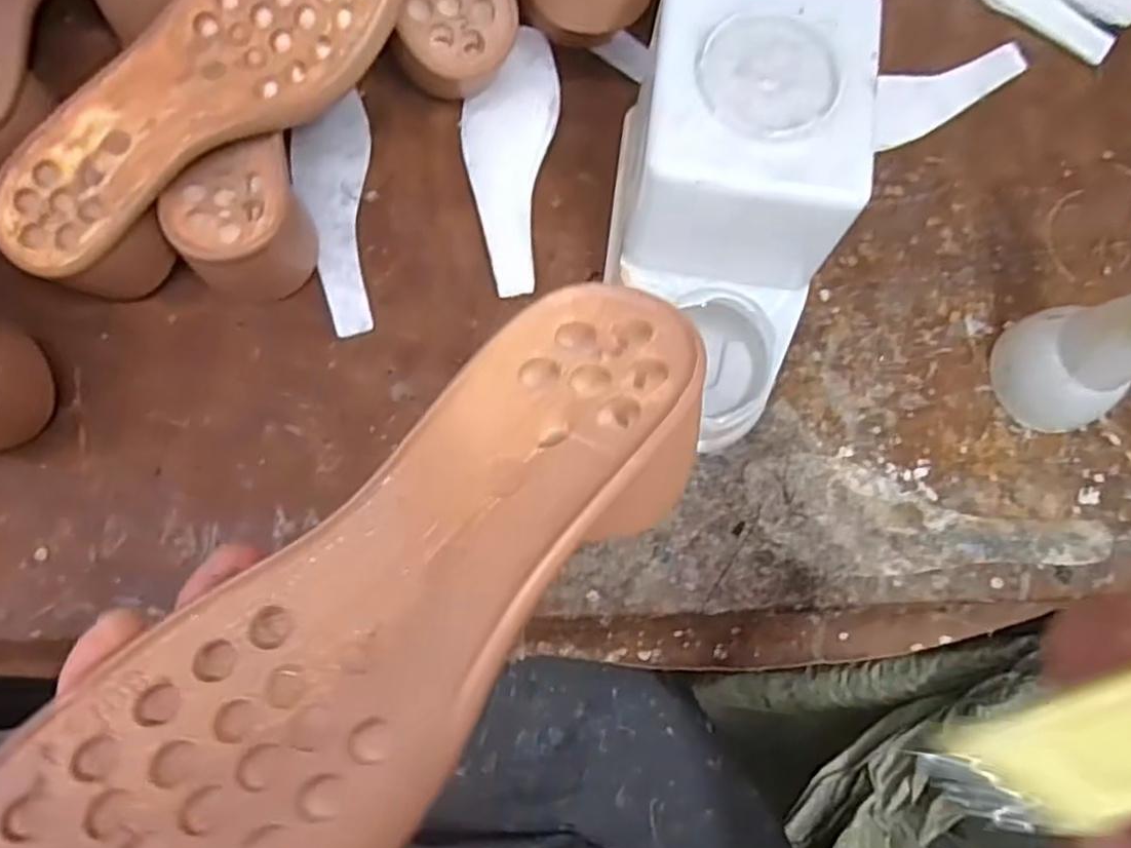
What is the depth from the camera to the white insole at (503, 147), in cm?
42.5
